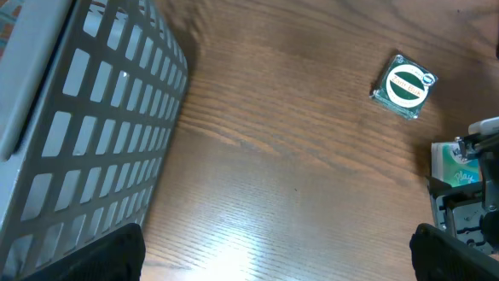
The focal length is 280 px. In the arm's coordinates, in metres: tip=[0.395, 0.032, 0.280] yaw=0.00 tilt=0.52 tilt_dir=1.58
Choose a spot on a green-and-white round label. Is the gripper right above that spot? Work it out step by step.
Green-and-white round label: pixel (408, 81)
Where the gripper would land: (274, 180)
Error right in the image ≈ 0.173 m
Error up in the image ≈ 0.132 m
Image right, in the arm's axes = (cos(yaw), sin(yaw)) = (cos(0.00), sin(0.00)) = (1.000, 0.000)
Image up, in the arm's axes = (-sin(yaw), cos(yaw)) = (0.000, 1.000)
Move = error right · image right + error up · image up = 0.173 · (1.000, 0.000) + 0.132 · (0.000, 1.000) = (0.173, 0.132) m
Target = tip + move = (0.395, 0.032) + (0.173, 0.132) = (0.568, 0.164) m
Distance to move = √(0.173² + 0.132²) = 0.218 m
Lined up (within 0.02 m)? 0.218 ≥ 0.02, so no
